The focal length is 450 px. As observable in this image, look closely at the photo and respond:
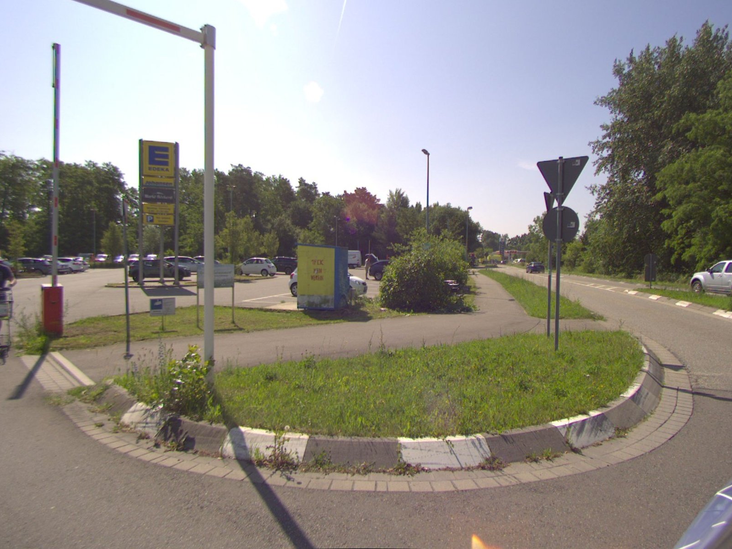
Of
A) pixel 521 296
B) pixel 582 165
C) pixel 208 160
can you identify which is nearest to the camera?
pixel 208 160

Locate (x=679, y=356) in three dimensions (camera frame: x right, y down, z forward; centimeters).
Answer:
(551, 139, 800)

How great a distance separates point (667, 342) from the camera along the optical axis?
30.8ft

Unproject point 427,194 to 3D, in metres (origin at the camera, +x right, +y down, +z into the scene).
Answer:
(3.67, -4.63, 27.13)

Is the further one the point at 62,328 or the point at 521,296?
the point at 521,296

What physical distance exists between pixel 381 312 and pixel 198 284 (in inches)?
252

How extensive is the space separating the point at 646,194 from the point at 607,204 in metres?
3.15

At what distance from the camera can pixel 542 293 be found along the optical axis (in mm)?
20988

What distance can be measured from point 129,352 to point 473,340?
644 cm

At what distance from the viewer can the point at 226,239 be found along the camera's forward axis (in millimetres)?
33123

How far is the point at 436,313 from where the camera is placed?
1556 centimetres

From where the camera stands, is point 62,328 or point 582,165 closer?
point 582,165

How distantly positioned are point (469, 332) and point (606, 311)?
7026 millimetres

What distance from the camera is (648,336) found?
401 inches

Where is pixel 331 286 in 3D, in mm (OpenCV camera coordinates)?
(-1131, 380, 14842)

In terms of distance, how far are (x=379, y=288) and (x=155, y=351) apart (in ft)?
33.9

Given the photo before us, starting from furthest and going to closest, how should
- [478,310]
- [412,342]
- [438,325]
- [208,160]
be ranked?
1. [478,310]
2. [438,325]
3. [412,342]
4. [208,160]

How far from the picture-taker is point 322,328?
37.5ft

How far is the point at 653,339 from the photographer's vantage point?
9865 mm

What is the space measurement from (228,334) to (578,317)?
10.1m

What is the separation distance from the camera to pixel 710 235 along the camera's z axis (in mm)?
28365

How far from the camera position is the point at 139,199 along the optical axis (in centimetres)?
2561

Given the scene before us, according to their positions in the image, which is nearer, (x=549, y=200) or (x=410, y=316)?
(x=549, y=200)
